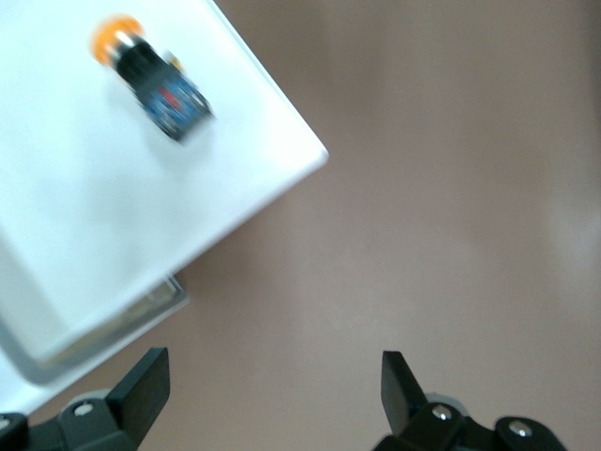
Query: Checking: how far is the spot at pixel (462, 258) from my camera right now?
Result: 473 mm
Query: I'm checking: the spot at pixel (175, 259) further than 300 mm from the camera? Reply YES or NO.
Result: NO
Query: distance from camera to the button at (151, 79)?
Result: 232 mm
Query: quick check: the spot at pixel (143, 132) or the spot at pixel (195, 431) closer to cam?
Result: the spot at pixel (143, 132)
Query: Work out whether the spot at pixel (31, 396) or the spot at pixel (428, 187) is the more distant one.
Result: the spot at pixel (428, 187)
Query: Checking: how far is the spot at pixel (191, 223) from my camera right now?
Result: 258 mm
